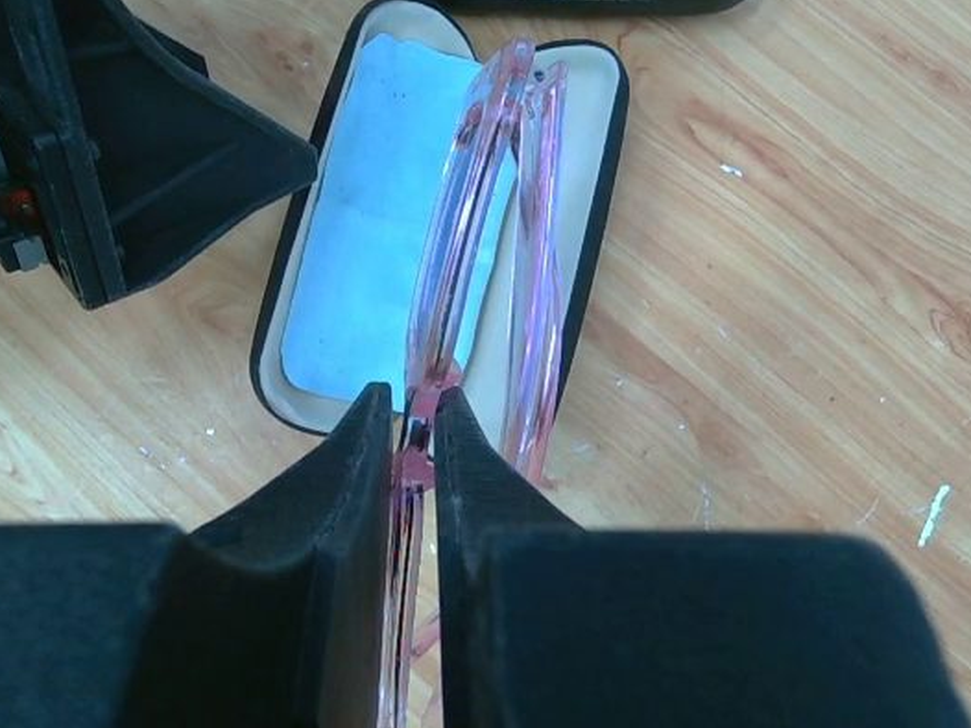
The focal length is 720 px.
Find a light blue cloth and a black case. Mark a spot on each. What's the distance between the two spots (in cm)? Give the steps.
Light blue cloth: at (405, 97), depth ≈ 26.9 cm
Black case: at (610, 133), depth ≈ 26.0 cm
Offset in the image plane ≈ 7.6 cm
Depth offset = 26.9 - 26.0 = 0.9 cm
Straight-line distance = √(offset in the image plane² + depth offset²) = √(7.6² + 0.9²) = 7.7 cm
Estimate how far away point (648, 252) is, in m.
0.286
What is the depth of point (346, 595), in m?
0.062
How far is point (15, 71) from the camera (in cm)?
15.8
